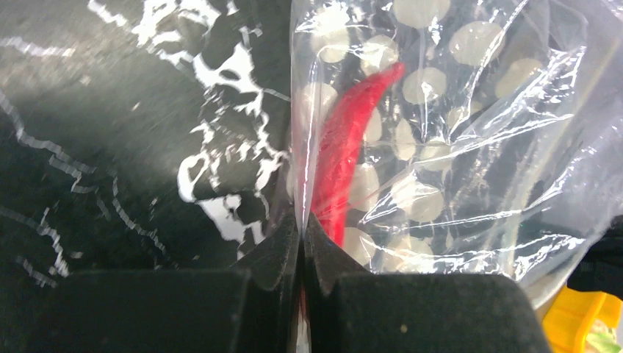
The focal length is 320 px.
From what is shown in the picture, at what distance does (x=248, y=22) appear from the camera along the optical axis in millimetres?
146

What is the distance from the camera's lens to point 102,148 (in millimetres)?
118

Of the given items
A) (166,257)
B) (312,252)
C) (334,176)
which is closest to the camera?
(312,252)

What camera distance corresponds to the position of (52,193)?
0.111 metres

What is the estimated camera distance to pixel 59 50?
106 mm

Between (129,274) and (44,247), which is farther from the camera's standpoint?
(44,247)

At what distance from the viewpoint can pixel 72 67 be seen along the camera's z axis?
10.9 cm

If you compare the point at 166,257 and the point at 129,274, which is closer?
the point at 129,274

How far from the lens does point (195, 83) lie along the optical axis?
0.136 m

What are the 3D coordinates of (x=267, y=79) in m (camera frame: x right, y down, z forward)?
(-0.019, -0.049, 0.157)

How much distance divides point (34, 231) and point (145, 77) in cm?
6.8

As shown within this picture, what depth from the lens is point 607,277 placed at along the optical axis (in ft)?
1.005

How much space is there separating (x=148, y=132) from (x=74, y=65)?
32mm

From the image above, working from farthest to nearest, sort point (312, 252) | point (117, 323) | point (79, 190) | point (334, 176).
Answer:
point (334, 176), point (79, 190), point (312, 252), point (117, 323)

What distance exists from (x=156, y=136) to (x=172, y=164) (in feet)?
0.043

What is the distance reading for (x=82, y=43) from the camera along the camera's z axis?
4.32 inches

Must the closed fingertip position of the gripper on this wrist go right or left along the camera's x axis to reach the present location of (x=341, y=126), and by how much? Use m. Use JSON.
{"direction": "right", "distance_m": 0.022}

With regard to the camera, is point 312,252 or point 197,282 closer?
point 197,282

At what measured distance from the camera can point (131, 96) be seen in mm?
122

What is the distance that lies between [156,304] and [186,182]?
116 mm

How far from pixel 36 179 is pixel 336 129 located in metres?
0.128

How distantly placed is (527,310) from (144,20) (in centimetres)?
14.3

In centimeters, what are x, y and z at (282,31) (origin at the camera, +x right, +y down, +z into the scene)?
(-1.2, -7.4, 15.8)

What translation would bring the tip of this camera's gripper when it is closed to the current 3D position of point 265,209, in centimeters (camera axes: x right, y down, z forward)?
(-1.9, -0.2, 1.9)

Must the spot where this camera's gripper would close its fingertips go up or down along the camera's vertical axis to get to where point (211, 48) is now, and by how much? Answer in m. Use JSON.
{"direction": "up", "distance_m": 0.075}

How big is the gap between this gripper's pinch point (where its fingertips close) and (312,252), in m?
0.056

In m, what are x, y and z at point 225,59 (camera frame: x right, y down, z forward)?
(-0.036, -0.054, 0.142)
